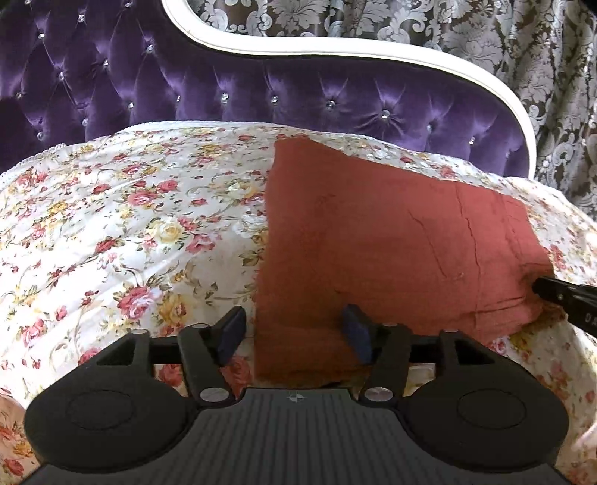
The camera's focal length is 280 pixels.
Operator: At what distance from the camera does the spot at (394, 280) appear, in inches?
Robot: around 6.6 in
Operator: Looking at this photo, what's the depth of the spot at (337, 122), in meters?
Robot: around 0.451 m
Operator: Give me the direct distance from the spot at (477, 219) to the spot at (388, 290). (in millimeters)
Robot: around 142 mm
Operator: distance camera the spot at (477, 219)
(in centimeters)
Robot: around 22.3 cm
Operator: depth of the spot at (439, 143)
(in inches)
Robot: around 17.4 in
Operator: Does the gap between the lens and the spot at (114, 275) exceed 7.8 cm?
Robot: yes
